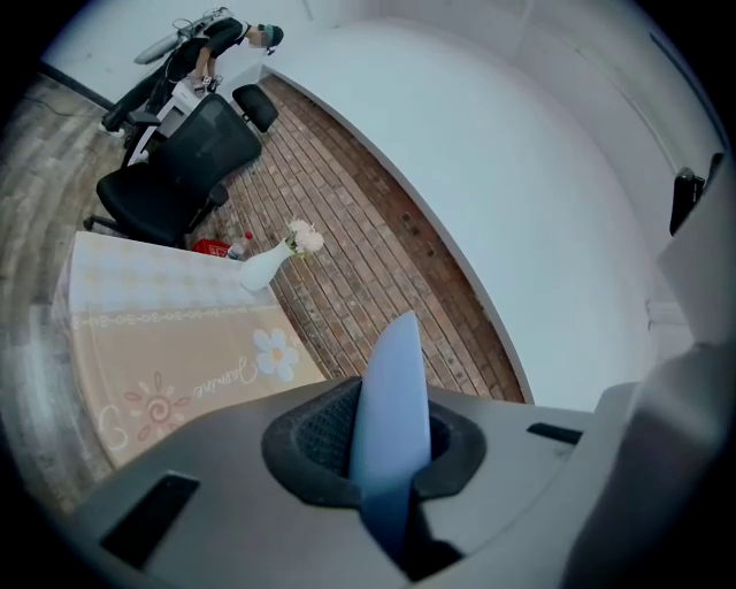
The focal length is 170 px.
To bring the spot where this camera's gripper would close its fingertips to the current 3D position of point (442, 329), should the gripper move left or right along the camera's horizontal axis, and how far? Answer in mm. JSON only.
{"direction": "right", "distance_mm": 328}

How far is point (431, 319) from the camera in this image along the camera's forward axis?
2.467 feet

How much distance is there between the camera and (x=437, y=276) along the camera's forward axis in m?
0.75

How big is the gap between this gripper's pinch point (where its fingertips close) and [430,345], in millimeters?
721

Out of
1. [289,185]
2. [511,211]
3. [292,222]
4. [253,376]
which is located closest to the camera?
[253,376]

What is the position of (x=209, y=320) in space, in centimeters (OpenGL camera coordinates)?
(-38.8, -6.6, -33.6)

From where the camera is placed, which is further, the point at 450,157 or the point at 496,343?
the point at 496,343

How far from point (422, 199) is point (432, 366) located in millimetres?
729

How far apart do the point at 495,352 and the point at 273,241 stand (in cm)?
127.0

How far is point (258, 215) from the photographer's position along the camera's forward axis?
2.838ft

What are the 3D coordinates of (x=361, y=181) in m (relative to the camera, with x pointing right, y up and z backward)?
(-0.034, 0.577, -0.800)

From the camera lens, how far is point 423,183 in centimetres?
61.6

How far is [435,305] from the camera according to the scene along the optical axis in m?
0.75

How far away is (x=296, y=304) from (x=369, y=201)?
24.49 inches

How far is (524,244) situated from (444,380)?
70.2 centimetres

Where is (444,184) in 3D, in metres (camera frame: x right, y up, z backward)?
(0.310, 0.443, -0.605)

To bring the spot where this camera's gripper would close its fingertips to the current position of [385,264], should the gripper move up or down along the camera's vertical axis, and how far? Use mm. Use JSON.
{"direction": "up", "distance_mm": 188}

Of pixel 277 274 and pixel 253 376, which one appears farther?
pixel 277 274

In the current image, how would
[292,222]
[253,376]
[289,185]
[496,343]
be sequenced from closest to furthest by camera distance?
[253,376], [292,222], [496,343], [289,185]

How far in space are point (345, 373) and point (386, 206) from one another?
2.726 feet

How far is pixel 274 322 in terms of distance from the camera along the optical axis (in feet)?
1.88

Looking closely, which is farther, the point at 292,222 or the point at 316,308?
the point at 316,308

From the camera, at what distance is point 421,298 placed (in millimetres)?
759

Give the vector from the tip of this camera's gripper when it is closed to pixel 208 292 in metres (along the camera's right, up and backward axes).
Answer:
(-0.436, 0.055, -0.260)

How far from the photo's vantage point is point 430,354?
2.452ft

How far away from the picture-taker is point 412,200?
2.529ft

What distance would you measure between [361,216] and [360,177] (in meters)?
0.23
